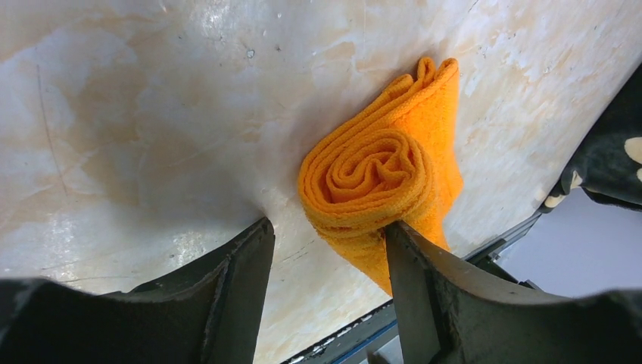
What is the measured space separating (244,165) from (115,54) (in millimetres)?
55

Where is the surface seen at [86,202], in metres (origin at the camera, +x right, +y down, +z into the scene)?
(-0.069, 0.006, 0.094)

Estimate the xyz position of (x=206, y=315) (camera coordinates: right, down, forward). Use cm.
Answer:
(-2.6, 2.9, 7.0)

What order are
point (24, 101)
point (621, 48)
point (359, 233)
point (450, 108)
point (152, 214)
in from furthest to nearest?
point (621, 48)
point (450, 108)
point (359, 233)
point (152, 214)
point (24, 101)

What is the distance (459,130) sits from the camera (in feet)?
0.72

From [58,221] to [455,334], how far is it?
0.11 meters

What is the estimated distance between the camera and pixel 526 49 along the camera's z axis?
21.3 centimetres

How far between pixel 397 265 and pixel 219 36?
0.10m

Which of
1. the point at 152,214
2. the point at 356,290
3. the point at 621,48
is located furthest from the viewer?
the point at 621,48

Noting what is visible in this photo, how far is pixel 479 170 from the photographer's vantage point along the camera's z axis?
297 millimetres

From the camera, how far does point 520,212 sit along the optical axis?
0.57 meters

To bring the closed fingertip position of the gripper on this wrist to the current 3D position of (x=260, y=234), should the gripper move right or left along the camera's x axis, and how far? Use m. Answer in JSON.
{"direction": "left", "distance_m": 0.025}

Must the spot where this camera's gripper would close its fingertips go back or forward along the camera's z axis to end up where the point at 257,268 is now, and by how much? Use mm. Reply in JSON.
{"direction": "back", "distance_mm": 29}

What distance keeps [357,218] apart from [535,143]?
1.094 ft

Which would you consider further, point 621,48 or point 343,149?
point 621,48

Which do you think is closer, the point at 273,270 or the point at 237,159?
the point at 237,159

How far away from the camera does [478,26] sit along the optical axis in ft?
0.54

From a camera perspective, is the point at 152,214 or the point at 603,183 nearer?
the point at 152,214

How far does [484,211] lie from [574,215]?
0.46 m

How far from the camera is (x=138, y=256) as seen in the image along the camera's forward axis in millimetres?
116

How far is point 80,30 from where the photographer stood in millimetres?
71

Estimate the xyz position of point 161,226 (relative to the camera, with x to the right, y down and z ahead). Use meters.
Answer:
(-0.058, 0.016, 0.115)

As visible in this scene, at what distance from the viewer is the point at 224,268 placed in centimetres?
8.7

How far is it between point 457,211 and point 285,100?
265 millimetres

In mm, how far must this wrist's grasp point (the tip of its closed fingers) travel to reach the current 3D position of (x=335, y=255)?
72

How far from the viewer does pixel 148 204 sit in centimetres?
10.7

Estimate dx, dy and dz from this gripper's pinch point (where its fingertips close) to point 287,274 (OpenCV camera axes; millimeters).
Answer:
(-23, 34, 40)
